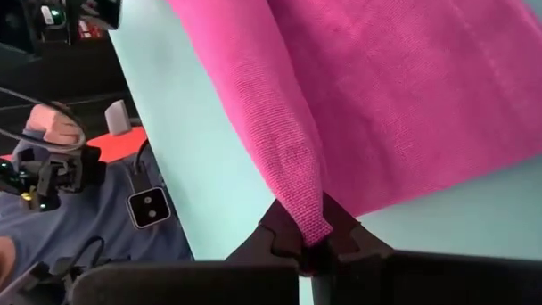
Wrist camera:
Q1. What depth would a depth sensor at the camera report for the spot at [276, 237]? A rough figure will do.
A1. 7 cm

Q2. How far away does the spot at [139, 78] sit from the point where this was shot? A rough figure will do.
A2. 39 cm

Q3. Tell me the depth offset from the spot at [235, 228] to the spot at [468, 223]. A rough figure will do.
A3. -17 cm

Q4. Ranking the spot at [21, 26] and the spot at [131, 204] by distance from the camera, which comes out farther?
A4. the spot at [131, 204]

